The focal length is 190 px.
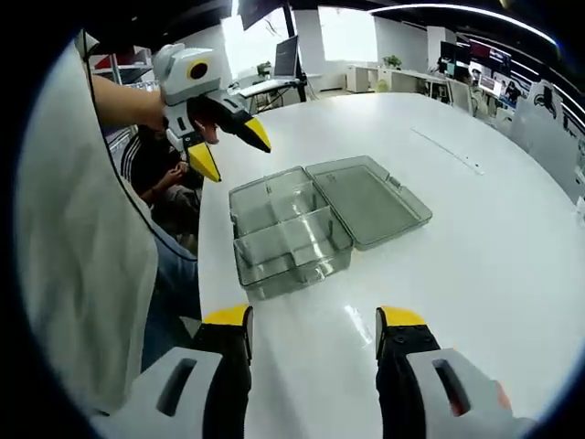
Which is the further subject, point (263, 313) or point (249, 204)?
point (249, 204)

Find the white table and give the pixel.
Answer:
[475,248]

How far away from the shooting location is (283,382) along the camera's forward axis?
0.445ft

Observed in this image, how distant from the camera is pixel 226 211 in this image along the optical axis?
311 millimetres

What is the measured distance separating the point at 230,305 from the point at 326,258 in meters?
0.126

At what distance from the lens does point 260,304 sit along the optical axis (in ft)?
0.646

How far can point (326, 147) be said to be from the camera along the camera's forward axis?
16.20 inches

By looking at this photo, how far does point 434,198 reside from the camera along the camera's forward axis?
0.265 metres

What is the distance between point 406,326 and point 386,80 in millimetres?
4341

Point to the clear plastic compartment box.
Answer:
(291, 235)

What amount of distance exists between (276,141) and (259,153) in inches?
2.67

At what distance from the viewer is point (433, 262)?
0.645 feet

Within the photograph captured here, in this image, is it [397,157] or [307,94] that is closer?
[397,157]

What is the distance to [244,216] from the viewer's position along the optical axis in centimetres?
23.8

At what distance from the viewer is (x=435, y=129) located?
1.513 feet

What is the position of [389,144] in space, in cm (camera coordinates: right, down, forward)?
(19.5, -18.6, 40.0)

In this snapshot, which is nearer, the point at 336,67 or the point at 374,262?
the point at 374,262

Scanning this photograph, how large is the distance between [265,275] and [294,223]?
72 mm

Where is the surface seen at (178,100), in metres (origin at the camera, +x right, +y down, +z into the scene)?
(-0.153, -0.146, 0.156)
